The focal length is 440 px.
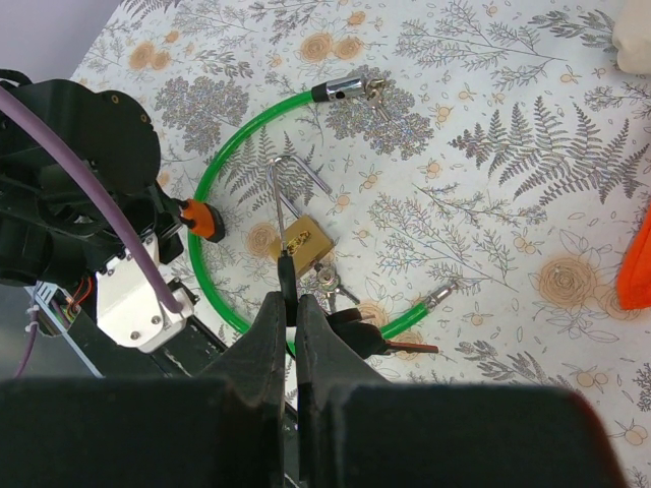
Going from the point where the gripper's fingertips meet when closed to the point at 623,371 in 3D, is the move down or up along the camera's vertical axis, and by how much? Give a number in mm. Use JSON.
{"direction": "down", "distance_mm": 77}

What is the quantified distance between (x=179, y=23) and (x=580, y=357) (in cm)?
62.7

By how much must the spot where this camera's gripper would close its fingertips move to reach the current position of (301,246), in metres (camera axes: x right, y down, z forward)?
(-0.014, -0.017, 0.296)

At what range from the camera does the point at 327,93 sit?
1.564 ft

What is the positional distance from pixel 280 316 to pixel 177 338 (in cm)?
40.9

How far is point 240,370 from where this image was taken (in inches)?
3.21

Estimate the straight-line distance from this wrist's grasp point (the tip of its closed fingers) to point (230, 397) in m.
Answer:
0.109

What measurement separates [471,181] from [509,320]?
0.430 feet

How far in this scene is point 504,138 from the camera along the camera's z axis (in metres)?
0.420

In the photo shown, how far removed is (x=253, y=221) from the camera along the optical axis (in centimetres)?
48.9

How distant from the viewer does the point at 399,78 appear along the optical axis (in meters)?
0.473

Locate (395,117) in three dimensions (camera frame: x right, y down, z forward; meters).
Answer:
(0.071, -0.131, 0.463)

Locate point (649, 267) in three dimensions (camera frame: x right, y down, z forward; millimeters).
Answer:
(236, 18, 335)

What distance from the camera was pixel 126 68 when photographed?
0.627m

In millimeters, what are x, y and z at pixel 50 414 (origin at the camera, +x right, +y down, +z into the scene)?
(-21, 13, 31)

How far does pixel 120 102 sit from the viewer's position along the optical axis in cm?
23.0

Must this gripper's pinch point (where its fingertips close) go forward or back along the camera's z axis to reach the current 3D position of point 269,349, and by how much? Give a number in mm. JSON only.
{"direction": "back", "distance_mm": 55}

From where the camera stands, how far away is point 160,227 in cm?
32.2

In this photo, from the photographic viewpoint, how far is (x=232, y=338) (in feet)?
1.517

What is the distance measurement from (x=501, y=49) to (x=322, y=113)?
0.189 meters

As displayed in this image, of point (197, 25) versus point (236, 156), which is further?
point (197, 25)

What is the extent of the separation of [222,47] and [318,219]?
288 millimetres

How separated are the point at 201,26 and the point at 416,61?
1.022ft

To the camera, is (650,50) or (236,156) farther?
(236,156)

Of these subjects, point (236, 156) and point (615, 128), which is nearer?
point (615, 128)

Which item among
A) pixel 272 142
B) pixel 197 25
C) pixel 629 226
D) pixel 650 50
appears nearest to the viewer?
pixel 650 50

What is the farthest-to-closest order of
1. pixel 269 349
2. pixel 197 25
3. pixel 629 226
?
pixel 197 25 → pixel 629 226 → pixel 269 349
